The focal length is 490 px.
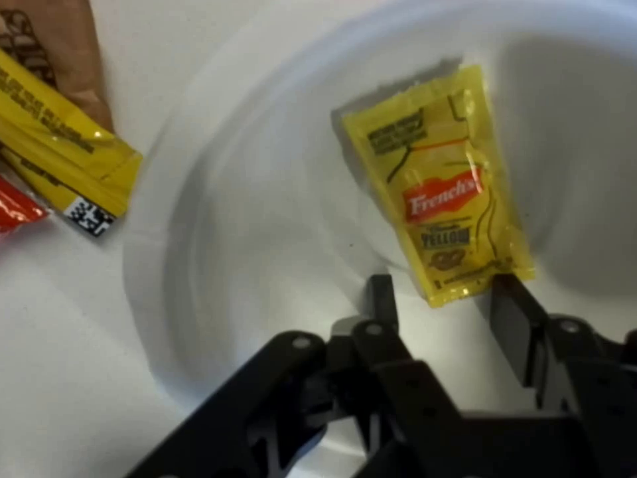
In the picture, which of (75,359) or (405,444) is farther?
(75,359)

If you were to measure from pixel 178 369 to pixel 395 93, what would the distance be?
0.115 m

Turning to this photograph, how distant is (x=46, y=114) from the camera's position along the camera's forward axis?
13.2 cm

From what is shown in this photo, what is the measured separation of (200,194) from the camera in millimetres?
147

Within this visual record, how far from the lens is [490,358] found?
17.4 centimetres

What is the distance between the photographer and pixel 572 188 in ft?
0.509

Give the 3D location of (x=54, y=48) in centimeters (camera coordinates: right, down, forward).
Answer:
(-6.8, -5.0, 13.3)

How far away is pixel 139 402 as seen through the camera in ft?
0.592

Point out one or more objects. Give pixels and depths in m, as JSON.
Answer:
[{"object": "yellow mustard packet", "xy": [450, 192], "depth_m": 0.147}, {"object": "shallow white bowl", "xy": [261, 219], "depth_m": 0.155}]

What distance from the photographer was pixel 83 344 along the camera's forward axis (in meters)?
0.172

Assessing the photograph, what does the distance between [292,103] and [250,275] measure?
57 millimetres

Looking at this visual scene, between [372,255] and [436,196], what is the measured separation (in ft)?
0.097

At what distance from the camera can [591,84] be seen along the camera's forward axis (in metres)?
0.143

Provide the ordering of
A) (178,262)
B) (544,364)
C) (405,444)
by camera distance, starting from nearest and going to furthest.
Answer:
(405,444) → (544,364) → (178,262)

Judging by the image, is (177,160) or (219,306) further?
(219,306)

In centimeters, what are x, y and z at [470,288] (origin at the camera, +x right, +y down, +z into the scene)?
(5.2, 1.7, 16.4)

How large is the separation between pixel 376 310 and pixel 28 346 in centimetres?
12.0

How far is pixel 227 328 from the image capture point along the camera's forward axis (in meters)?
0.168
